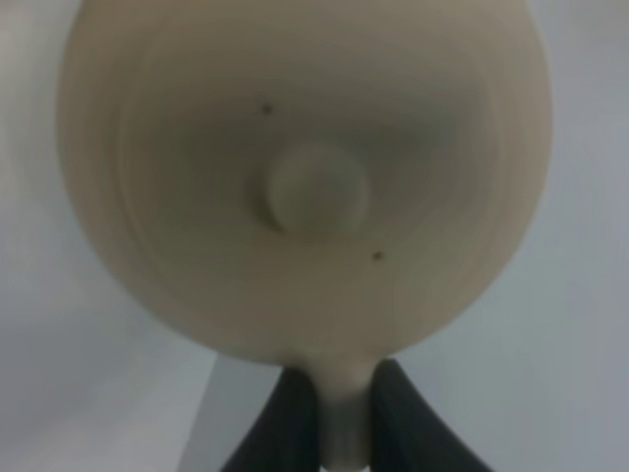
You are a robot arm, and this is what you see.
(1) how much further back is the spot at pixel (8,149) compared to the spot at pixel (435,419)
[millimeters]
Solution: 100 mm
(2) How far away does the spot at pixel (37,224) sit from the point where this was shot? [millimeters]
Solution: 209 mm
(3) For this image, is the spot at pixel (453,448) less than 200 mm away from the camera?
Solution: Yes
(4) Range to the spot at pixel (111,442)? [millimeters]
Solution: 265 mm
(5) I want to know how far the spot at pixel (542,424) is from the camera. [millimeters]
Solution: 284 mm
